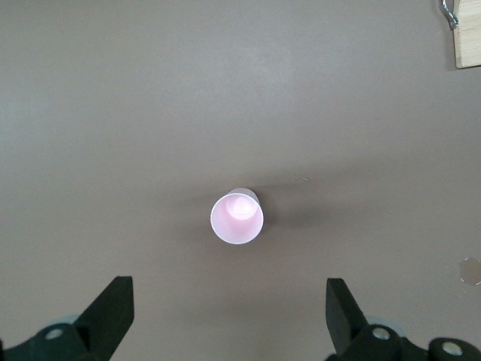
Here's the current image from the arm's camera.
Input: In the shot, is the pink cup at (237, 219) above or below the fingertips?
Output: above
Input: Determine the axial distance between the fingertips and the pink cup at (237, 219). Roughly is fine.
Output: 0.38 meters
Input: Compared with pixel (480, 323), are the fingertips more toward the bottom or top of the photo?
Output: top
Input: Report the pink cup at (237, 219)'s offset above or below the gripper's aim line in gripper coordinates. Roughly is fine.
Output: down: 0.07 meters
